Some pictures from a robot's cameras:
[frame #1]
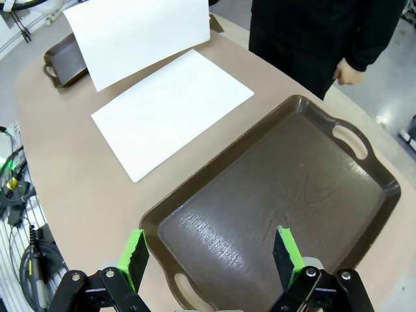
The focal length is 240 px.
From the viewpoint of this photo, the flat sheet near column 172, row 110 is 48.8 cm away.
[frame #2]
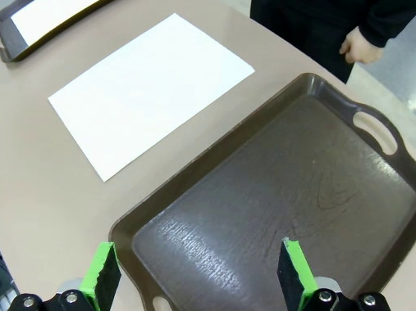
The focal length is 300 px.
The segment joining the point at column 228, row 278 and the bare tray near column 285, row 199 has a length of 12.2 cm.
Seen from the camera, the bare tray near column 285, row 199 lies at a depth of 37.2 cm.
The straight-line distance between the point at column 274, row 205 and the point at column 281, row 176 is 4.1 cm.
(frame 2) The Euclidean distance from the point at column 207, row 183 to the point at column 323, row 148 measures 16.8 cm.
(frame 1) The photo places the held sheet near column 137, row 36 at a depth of 41.5 cm.
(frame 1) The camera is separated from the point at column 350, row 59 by 51.0 cm.
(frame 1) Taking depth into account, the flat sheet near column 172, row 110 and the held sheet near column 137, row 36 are 17.5 cm apart.
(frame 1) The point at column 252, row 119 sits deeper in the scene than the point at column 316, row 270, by 35.0 cm.
